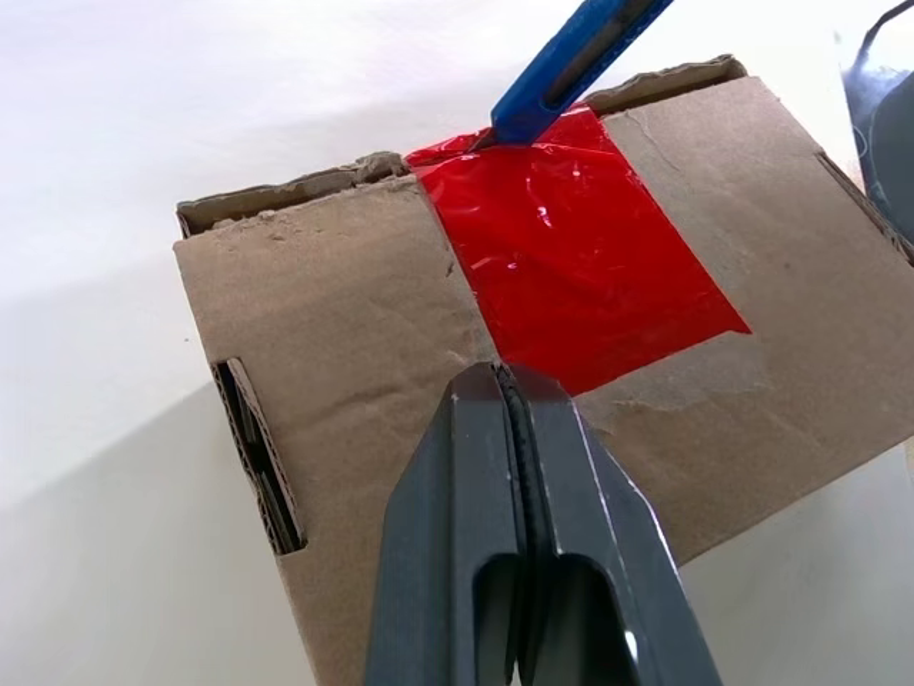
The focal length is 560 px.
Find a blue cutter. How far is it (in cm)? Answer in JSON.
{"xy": [571, 65], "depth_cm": 11.1}
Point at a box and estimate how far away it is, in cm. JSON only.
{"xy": [671, 443], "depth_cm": 10.5}
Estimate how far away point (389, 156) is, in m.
0.127
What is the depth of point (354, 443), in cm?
10.0
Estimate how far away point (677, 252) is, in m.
0.125
